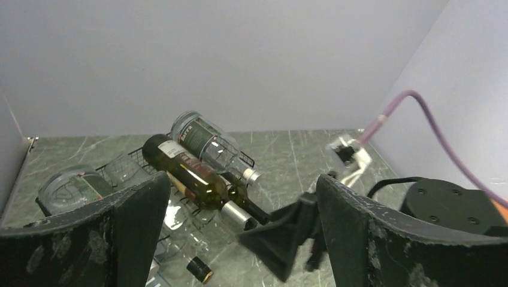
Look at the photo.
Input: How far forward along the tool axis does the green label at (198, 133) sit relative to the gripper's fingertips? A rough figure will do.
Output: Looking down the gripper's axis, the fingertips are behind the green label at (198, 133) by 0.30 meters.
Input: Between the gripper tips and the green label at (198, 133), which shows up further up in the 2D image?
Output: The green label at (198, 133) is further up in the 2D image.
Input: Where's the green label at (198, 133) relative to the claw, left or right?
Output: The lateral correction needed for the green label at (198, 133) is to the left.
